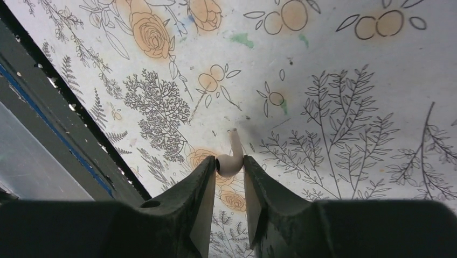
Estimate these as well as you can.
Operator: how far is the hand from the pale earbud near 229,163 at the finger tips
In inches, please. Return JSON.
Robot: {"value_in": 0.1}
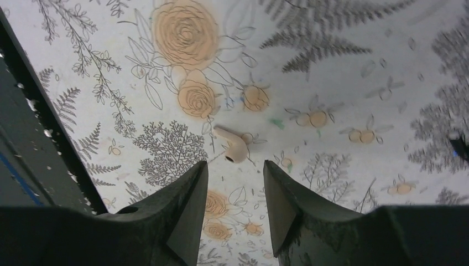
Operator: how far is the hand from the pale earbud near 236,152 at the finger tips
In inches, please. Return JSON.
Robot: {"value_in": 1.0}
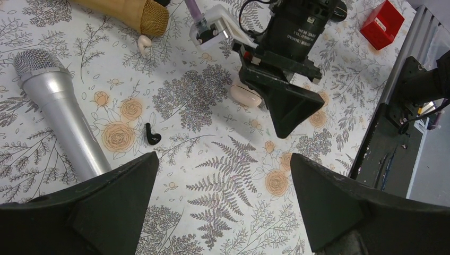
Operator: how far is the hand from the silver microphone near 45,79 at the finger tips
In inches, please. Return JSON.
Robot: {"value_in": 8.8}
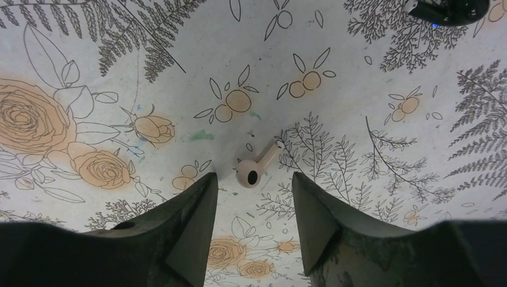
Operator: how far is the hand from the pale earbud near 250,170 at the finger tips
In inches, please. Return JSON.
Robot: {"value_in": 0.4}
